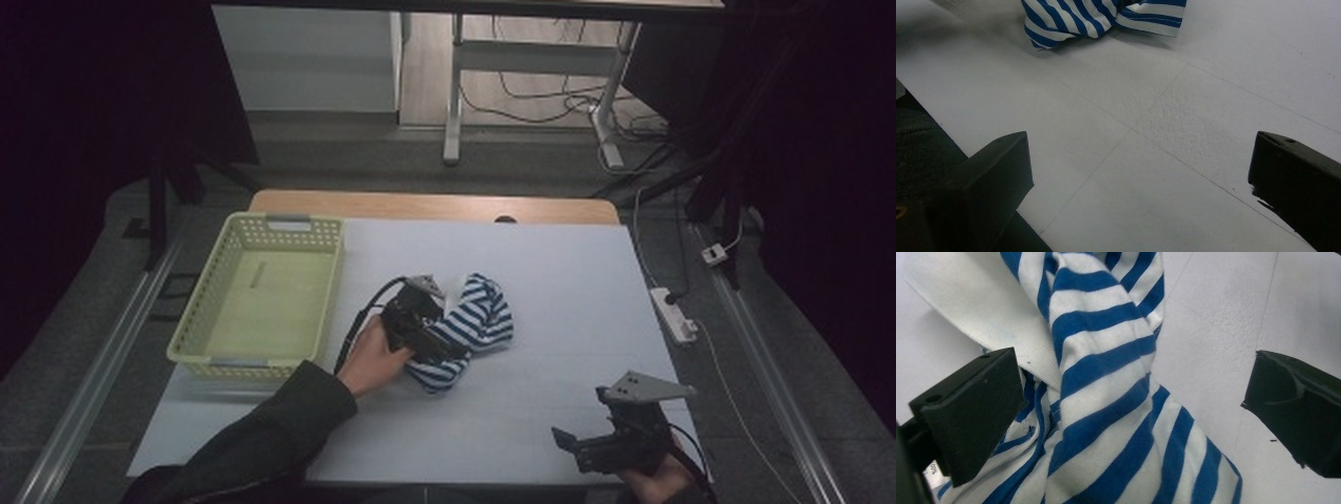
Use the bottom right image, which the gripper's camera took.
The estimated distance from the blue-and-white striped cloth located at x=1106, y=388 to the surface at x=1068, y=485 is 0.033 metres.
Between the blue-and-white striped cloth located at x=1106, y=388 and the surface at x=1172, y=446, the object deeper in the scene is the surface at x=1172, y=446.
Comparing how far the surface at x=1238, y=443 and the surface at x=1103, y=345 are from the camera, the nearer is the surface at x=1103, y=345.
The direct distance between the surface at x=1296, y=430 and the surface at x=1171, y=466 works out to 0.046 metres.
